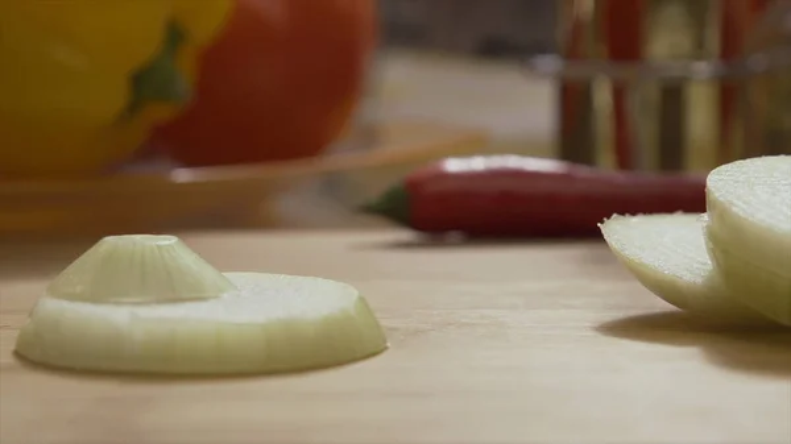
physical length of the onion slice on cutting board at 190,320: 2.5 inches
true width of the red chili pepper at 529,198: 0.8 inches
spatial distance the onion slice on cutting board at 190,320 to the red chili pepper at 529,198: 7.6 inches
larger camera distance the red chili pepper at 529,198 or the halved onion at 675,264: The red chili pepper
